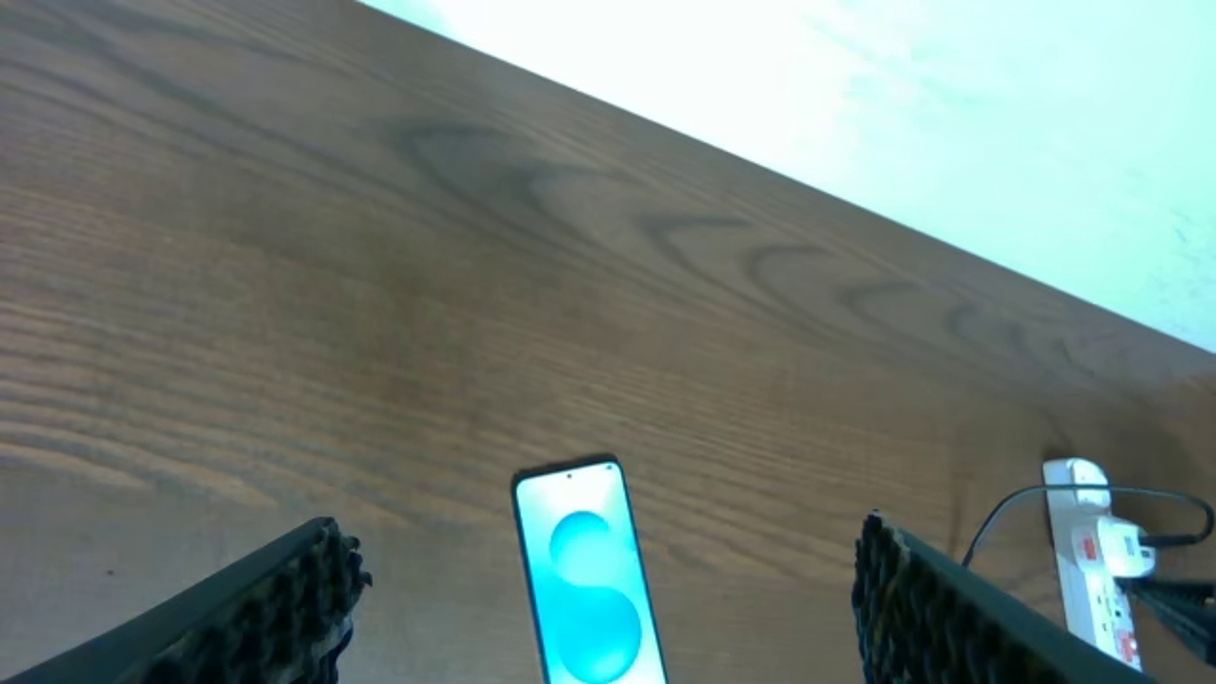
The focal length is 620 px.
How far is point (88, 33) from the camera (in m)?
0.366
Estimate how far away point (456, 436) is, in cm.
38.3
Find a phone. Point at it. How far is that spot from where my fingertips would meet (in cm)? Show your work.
Where the fingertips would meet: at (606, 561), depth ≈ 9.5 cm
Phone: at (597, 633), depth ≈ 37.3 cm
Forward = object depth − fingertip depth = 37.3 − 9.5 = 27.8 cm
Right of the fingertips ≈ -0.8 cm
Down from the fingertips ≈ 14.3 cm
Total distance = √(forward² + right² + down²) = √(27.8² + (-0.8)² + 14.3²) = 31.3 cm
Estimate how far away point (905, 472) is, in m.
0.523
